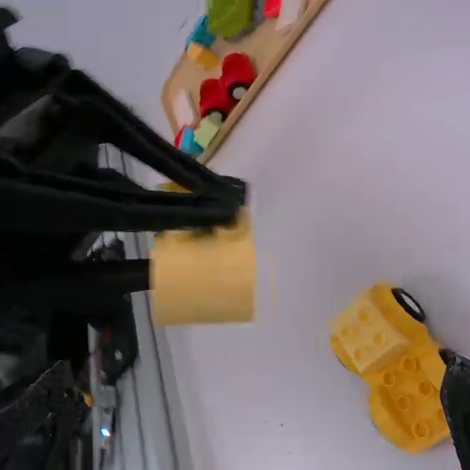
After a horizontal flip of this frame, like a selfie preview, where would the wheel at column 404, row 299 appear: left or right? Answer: left
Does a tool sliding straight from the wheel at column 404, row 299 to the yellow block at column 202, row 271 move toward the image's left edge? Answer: yes
